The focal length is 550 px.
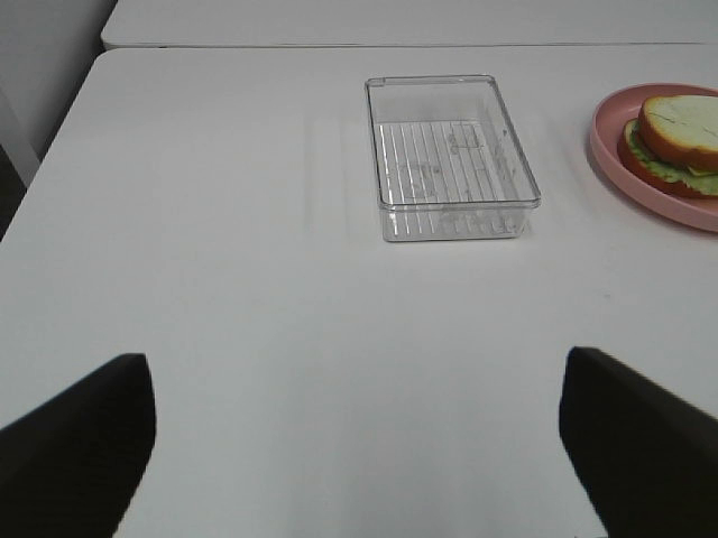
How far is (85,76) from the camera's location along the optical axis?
0.69m

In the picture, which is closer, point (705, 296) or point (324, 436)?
point (324, 436)

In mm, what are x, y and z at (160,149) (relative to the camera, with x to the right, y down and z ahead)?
(-195, -95, 554)

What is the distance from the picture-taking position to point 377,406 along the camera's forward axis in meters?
0.38

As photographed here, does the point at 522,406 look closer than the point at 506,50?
Yes

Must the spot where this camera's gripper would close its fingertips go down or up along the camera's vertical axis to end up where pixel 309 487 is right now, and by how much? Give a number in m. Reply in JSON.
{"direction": "down", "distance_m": 0.116}

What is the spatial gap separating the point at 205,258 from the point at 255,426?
0.16 metres

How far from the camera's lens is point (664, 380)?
1.295 ft

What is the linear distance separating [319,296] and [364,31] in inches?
16.80

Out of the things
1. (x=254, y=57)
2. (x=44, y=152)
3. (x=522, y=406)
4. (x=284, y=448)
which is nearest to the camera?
(x=284, y=448)

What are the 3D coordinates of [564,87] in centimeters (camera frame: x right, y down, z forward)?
(23.9, -18.0, 64.2)

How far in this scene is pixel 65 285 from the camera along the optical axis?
0.44m

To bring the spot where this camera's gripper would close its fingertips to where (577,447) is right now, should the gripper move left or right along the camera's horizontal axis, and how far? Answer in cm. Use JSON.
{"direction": "right", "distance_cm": 4.5}

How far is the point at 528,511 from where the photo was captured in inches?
13.13

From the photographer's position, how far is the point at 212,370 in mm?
392

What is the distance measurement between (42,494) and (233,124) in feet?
1.75

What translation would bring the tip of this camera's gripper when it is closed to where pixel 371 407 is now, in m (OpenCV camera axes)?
(0.010, 0.079, 0.255)

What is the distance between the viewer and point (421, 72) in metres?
0.66

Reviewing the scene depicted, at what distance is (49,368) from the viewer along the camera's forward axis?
39.0 cm

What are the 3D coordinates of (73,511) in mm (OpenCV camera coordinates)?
(-45, 43, 89)

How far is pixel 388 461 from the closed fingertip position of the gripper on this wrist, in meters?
0.25

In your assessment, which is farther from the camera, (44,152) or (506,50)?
(506,50)

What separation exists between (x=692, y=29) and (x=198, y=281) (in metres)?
0.72

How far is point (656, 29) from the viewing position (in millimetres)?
737

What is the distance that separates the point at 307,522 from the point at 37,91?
521 millimetres

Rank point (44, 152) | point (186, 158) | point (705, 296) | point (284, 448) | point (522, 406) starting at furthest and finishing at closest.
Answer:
point (44, 152) > point (186, 158) > point (705, 296) > point (522, 406) > point (284, 448)

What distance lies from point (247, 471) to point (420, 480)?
0.11 meters
